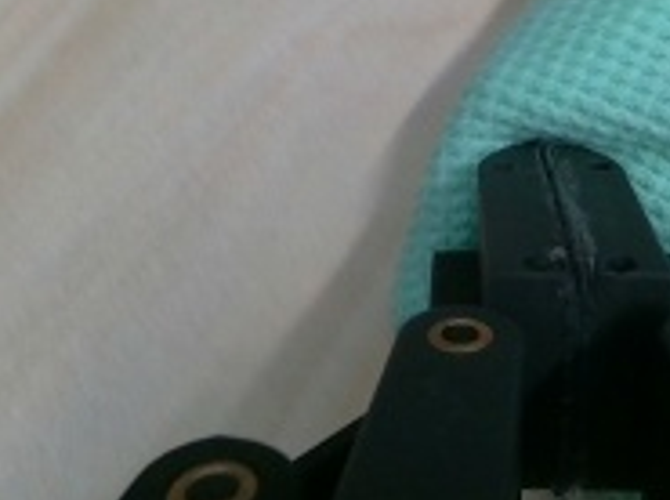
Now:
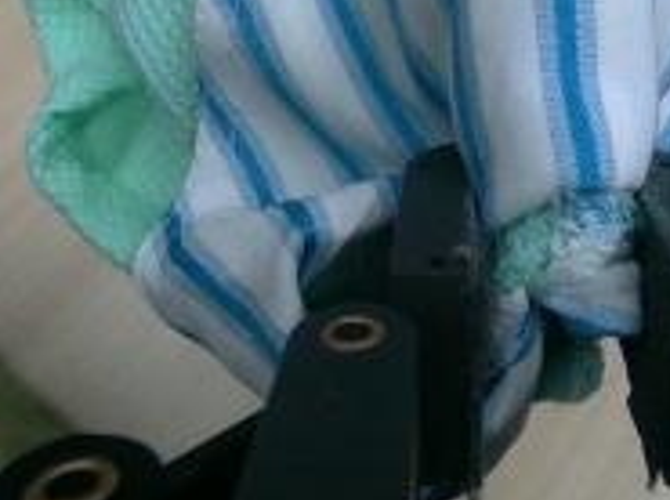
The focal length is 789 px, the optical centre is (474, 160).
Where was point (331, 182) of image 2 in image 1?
out of view
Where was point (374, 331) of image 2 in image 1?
on the gripper
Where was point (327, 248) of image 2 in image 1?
out of view
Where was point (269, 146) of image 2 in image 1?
out of view
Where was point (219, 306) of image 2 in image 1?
out of view
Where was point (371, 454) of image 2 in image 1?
on the gripper
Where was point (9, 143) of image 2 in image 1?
out of view
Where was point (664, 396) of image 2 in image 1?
on the gripper
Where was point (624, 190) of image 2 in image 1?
out of view
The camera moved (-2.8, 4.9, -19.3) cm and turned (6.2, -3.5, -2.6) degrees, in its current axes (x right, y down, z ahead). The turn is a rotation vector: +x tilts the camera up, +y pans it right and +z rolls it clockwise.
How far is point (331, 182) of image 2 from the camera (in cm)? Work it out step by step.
Match in image 1: out of view, so can't triangulate
Estimated depth: about 11.4 cm
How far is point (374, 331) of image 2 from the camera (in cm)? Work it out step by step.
Match in image 1: it moves with the camera, so can't triangulate
Estimated depth: about 7.2 cm
